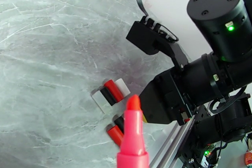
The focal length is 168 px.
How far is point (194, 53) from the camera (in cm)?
57.1
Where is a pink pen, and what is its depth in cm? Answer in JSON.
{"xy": [132, 161], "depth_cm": 6.6}
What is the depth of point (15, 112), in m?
0.174
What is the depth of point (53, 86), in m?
0.223
